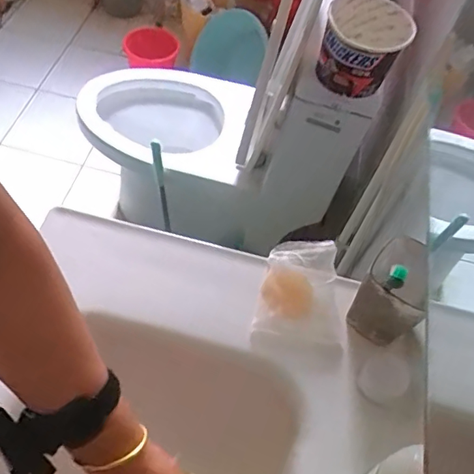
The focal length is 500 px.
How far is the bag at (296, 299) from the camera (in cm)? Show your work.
Endpoints: (296, 241), (296, 341)
Actual size ≈ 11.2 cm
Apparent size = 341 − 241 = 100 px
Depth = focal length × actual size ÷ apparent size = 500 × 11.2 ÷ 100 = 56.0 cm
